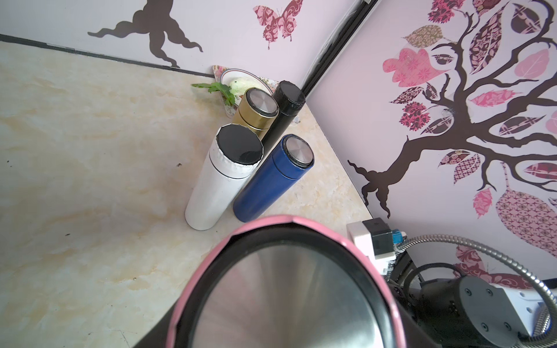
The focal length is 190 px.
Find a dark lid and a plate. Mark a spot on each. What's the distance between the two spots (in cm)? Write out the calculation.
Dark lid: at (238, 143), depth ≈ 24.3 cm
Plate: at (231, 74), depth ≈ 65.4 cm
Difference in the image plane ≈ 28.7 cm
Depth difference = 65.4 − 24.3 = 41.1 cm
Straight-line distance = √(difference in the image plane² + depth difference²) = √(28.7² + 41.1²) = 50.1 cm
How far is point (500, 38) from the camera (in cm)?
48.3
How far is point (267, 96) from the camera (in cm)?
33.3
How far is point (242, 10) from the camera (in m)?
0.565
